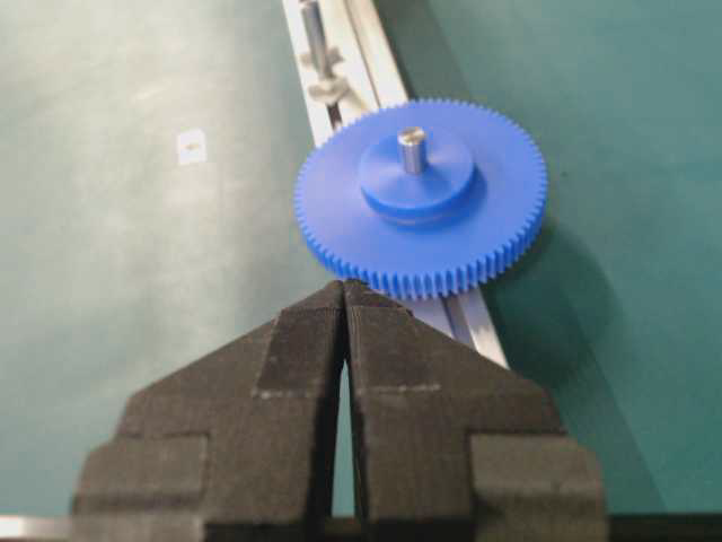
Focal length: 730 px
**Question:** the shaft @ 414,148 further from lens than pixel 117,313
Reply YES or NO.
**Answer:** NO.

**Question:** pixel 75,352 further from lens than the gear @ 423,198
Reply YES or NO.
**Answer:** YES.

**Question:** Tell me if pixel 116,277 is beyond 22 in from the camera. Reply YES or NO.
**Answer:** NO.

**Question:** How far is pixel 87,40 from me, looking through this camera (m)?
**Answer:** 0.581 m.

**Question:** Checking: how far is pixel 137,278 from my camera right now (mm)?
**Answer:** 417 mm.

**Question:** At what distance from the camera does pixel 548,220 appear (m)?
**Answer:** 0.392 m.

